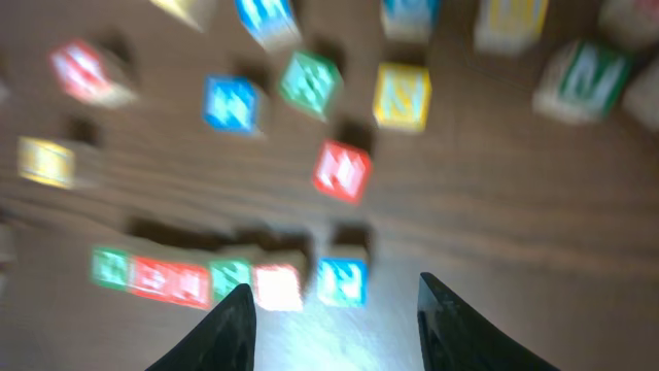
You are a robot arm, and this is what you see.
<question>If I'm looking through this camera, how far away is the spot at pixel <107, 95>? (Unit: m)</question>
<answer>The distance from the camera to the spot at pixel <107, 95> is 0.250 m.</answer>
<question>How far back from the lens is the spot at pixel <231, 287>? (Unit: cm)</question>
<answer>The spot at pixel <231, 287> lies at roughly 23.2 cm from the camera.</answer>
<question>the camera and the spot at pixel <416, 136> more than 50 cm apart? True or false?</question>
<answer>false</answer>
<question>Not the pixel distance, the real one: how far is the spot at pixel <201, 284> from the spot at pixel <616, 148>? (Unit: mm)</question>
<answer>The real-world distance between the spot at pixel <201, 284> and the spot at pixel <616, 148> is approximately 293 mm.</answer>
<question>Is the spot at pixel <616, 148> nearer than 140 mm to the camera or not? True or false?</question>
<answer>false</answer>
